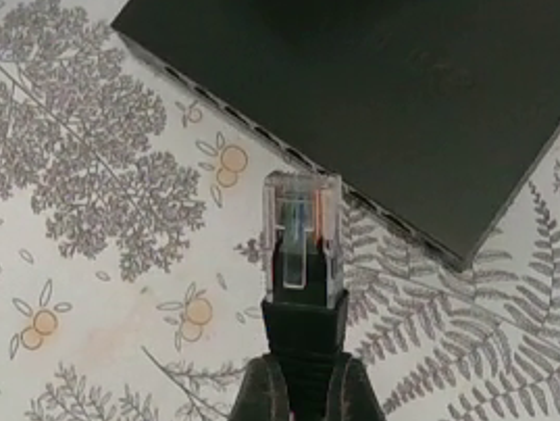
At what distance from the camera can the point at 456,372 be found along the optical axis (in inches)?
11.19

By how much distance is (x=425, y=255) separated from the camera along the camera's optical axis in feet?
0.97

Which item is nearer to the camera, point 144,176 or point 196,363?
point 196,363

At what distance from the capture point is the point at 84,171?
1.083ft

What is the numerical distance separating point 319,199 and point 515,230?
0.18 m

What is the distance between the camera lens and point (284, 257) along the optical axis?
0.448 ft

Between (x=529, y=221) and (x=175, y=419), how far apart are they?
0.486 feet

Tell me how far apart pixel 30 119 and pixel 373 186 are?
0.15 m

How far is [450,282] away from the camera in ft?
0.96

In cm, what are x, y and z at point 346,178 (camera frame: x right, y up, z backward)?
(2.3, 1.1, -28.5)

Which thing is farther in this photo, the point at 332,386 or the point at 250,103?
the point at 250,103

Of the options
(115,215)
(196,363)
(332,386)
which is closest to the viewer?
(332,386)

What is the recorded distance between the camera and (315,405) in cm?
12.9

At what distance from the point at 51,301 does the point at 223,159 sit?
86mm

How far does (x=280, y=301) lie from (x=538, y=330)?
0.569ft

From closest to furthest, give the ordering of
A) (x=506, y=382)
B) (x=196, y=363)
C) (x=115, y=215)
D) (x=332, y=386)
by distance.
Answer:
(x=332, y=386) < (x=506, y=382) < (x=196, y=363) < (x=115, y=215)

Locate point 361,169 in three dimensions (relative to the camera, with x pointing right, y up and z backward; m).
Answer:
(0.028, 0.014, -0.284)

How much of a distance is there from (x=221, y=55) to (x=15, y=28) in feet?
0.34

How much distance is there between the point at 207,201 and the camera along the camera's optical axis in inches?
12.50

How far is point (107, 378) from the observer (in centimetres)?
30.7

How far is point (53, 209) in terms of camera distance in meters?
0.33

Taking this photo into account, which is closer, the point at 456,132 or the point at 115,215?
the point at 456,132

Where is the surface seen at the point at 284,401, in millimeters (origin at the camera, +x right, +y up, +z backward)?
(1, -28, -118)
